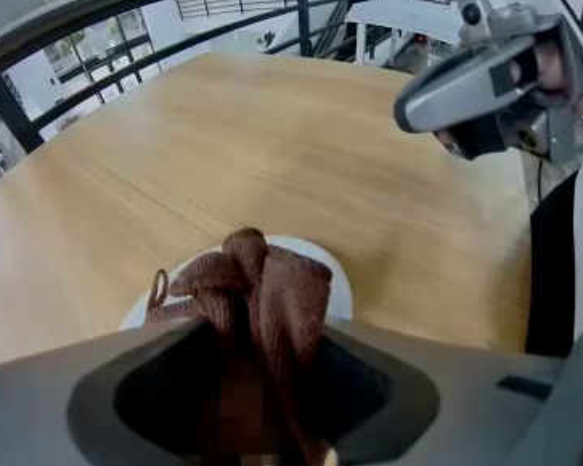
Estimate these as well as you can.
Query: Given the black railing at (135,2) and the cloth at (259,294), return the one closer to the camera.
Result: The cloth
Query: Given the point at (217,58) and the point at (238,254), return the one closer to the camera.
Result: The point at (238,254)
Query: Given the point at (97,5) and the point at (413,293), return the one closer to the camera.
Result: The point at (413,293)
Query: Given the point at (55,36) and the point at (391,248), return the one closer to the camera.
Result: The point at (391,248)
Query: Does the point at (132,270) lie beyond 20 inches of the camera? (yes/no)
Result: No
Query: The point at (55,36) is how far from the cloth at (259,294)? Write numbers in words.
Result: Thirty inches
